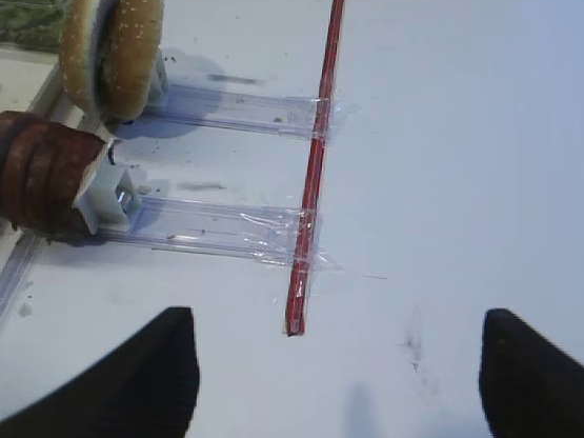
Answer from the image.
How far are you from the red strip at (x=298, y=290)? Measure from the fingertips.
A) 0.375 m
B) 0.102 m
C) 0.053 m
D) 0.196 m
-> D) 0.196 m
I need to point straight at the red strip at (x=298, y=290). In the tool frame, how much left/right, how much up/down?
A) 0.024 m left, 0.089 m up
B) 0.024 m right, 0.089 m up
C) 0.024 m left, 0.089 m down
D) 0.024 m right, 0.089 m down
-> C) 0.024 m left, 0.089 m down
